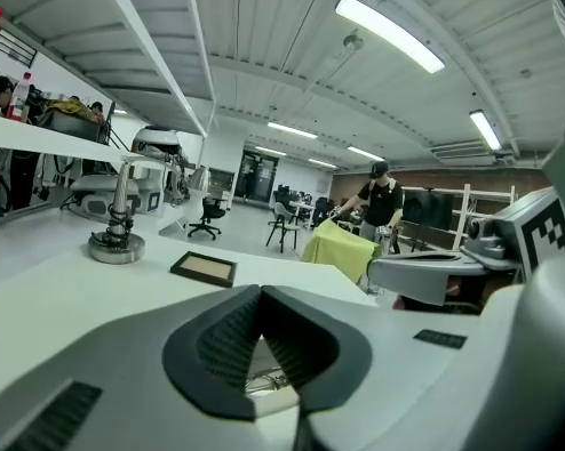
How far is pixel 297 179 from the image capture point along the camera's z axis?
449.6 cm

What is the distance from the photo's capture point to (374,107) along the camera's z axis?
2564 millimetres

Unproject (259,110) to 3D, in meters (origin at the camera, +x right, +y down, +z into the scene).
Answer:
(-0.497, -2.730, 3.492)

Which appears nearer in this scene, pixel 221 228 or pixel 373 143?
pixel 221 228

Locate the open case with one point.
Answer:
[280, 402]

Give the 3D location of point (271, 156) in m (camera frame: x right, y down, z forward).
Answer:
(-0.257, -1.785, 4.249)

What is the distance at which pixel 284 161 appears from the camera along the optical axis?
4317 millimetres

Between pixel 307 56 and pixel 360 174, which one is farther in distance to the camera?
pixel 360 174

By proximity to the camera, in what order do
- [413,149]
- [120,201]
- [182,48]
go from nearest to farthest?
1. [120,201]
2. [182,48]
3. [413,149]

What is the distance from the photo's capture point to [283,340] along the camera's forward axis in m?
0.084

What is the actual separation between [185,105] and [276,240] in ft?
9.568

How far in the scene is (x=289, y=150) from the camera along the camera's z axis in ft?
13.750

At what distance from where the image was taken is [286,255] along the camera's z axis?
9.223ft

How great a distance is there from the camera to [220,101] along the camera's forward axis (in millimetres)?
3194

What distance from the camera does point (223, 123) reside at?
3.942 meters

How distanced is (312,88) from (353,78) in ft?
2.130

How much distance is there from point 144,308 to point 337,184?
507.5 cm

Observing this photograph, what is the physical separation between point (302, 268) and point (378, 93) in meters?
3.061
